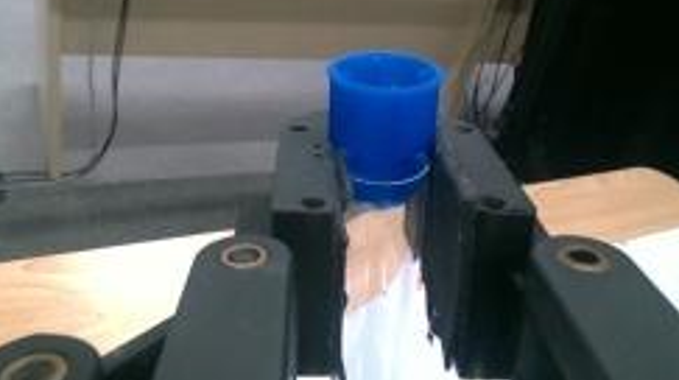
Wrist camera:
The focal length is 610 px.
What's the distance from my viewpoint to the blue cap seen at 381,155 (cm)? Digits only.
9.9
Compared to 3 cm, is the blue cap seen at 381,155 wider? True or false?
false
